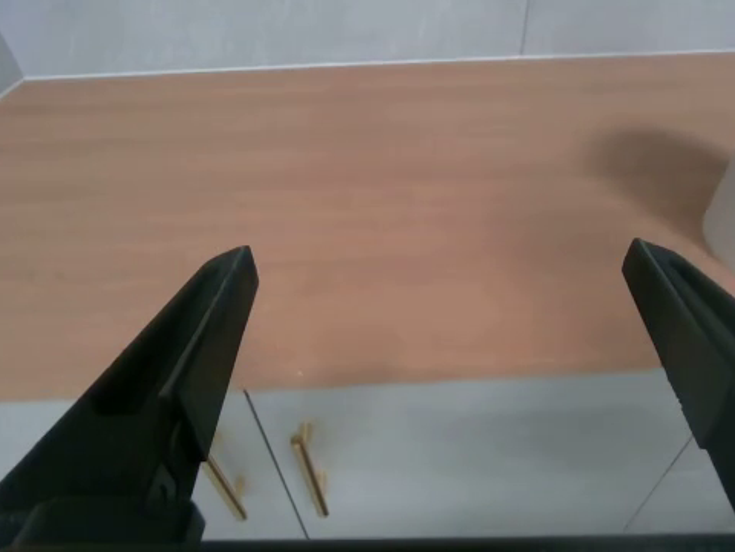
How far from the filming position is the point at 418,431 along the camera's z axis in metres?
0.40

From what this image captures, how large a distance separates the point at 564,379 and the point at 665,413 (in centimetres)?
13.4

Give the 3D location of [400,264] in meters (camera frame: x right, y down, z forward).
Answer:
(0.029, -0.010, 0.429)

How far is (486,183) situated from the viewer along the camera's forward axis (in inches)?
20.28

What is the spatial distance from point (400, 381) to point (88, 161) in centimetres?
48.5

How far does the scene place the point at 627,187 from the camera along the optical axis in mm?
492

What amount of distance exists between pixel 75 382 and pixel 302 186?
27.6 cm

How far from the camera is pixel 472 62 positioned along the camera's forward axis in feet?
2.53

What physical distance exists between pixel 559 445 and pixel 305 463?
0.23 m

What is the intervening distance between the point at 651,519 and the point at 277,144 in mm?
696

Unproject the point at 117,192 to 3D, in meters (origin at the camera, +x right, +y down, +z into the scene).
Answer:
(-0.266, -0.089, 0.551)

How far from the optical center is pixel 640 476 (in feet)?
1.67

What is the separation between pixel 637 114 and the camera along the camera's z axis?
614 mm

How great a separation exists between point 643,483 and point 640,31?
2.150 feet

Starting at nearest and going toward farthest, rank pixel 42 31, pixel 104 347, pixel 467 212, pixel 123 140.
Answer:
pixel 104 347 < pixel 467 212 < pixel 123 140 < pixel 42 31

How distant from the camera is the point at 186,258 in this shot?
0.46m

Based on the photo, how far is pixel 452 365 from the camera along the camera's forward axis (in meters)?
0.35

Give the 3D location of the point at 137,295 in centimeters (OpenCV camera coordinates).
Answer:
(-19.1, 1.6, 42.8)

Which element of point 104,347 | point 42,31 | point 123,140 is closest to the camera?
point 104,347

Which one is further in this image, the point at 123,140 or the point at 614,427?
the point at 123,140

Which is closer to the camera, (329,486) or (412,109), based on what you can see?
(329,486)

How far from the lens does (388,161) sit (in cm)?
55.9

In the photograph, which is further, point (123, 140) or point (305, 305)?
point (123, 140)
